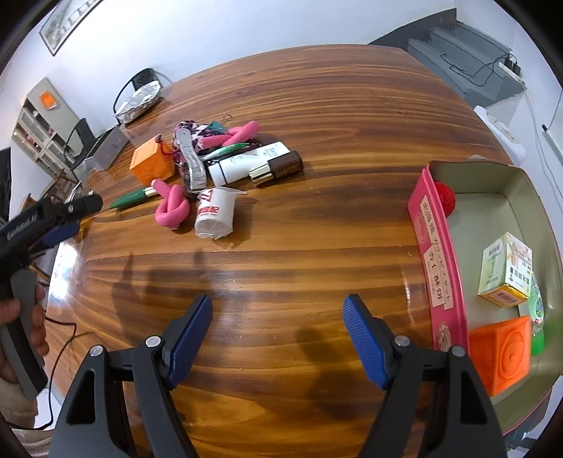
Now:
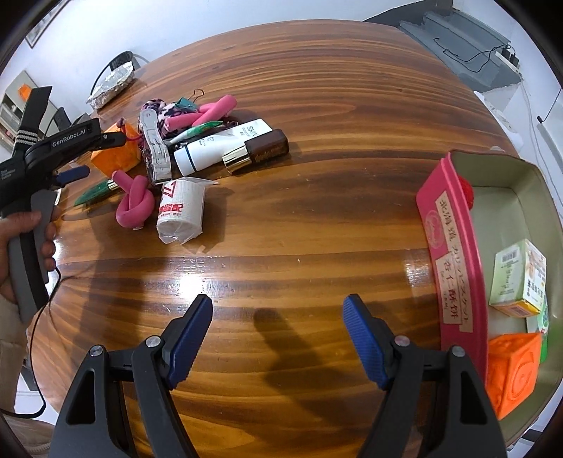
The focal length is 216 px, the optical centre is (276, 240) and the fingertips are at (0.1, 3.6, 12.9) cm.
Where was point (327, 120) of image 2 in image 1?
[335, 142]
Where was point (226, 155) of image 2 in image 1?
[252, 171]
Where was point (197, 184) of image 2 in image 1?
[229, 192]
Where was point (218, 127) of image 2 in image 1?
[244, 148]
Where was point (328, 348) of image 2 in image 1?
[334, 325]
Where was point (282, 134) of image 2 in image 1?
[298, 155]
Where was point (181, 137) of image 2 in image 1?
[213, 155]
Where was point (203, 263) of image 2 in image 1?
[231, 256]
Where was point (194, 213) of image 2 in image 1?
[227, 215]
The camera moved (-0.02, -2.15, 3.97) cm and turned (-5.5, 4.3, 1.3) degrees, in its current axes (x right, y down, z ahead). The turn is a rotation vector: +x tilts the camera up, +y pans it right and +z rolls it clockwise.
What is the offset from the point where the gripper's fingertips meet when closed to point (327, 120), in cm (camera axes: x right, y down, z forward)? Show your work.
Match in image 1: (335, 142)
Lens distortion: too large to triangulate
Estimated depth ≈ 19.9 cm
Right of the camera ≈ 5.3 cm
Down from the camera ≈ -12.7 cm
Offset = (right, down, depth) − fingertips = (5.3, -12.7, 19.9) − (0.1, 3.6, 12.9) = (5.2, -16.3, 7.0) cm
Is that point where the fingertips would close? no
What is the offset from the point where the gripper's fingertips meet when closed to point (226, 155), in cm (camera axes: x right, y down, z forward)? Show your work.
Match in image 1: (252, 171)
Lens distortion: small
With the camera's turn undone = (252, 171) rotated by (5.5, -4.3, -1.3) degrees = (232, 147)
Disparity in y = 147 − 155 = -8 px, too small to triangulate
Estimated depth ≈ 17.9 cm
Right of the camera ≈ -4.5 cm
Down from the camera ≈ -7.6 cm
Offset = (right, down, depth) − fingertips = (-4.5, -7.6, 17.9) − (0.1, 3.6, 12.9) = (-4.6, -11.2, 5.0) cm
Is that point where the fingertips would close? no
